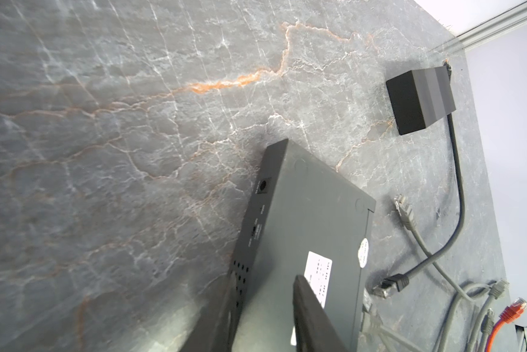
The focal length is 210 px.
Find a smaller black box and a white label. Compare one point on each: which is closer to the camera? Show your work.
Smaller black box: pixel (419, 91), depth ~ 23.8 cm
White label: pixel (363, 250), depth ~ 15.2 cm
Depths: 15.2 < 23.8
Closer to the camera: white label
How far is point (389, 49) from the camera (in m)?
0.273
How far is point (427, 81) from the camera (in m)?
0.259
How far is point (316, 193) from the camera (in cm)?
13.1
